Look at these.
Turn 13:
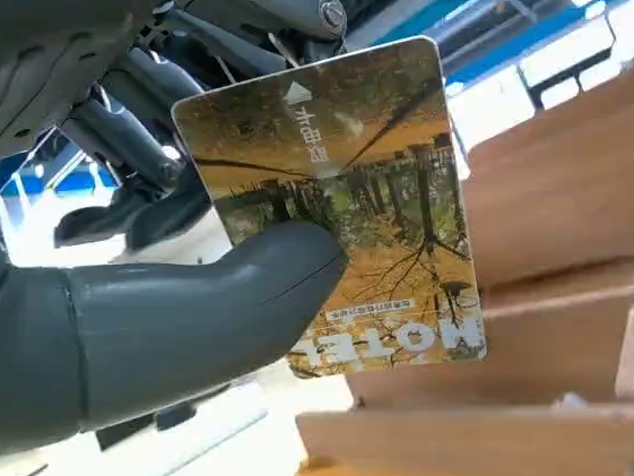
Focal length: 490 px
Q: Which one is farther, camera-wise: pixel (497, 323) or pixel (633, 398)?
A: pixel (497, 323)
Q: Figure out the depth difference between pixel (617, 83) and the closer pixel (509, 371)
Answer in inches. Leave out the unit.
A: 2.6
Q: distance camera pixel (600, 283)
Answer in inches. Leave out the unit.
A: 6.9
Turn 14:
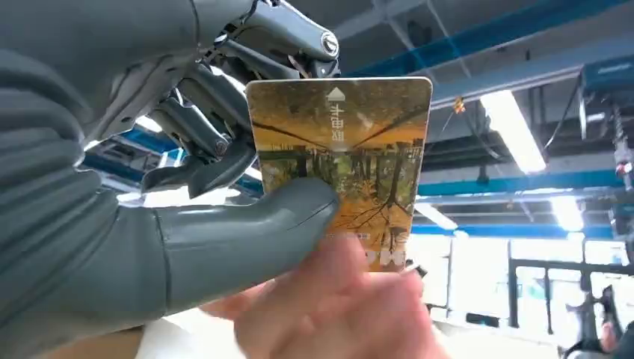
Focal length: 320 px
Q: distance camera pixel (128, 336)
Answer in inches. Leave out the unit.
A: 30.9
